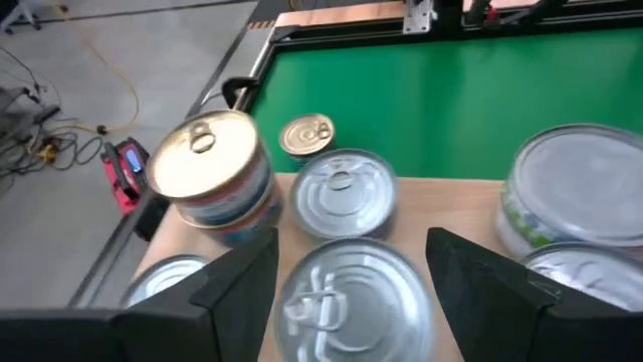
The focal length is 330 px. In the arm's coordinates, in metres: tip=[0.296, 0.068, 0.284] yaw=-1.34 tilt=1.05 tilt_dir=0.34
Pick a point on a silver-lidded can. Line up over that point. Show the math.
Silver-lidded can: at (351, 301)
Going straight down, the gripper lands at: (373, 309)
Gap right in the image ≈ -0.012 m
Gap up in the image ≈ 0.007 m
Image right, in the arm's axes = (cos(yaw), sin(yaw)) = (cos(-1.34), sin(-1.34)) = (0.229, -0.973)
Image up, in the arm's axes = (-sin(yaw), cos(yaw)) = (0.973, 0.229)
Move = gap right × image right + gap up × image up = -0.012 × (0.229, -0.973) + 0.007 × (0.973, 0.229) = (0.004, 0.013) m
New position = tip + move = (0.296, 0.068) + (0.004, 0.013) = (0.300, 0.081) m
Distance to move = √(0.004² + 0.013²) = 0.014 m
Lined up before the move (within 0.02 m)? 0.014 < 0.02, so yes
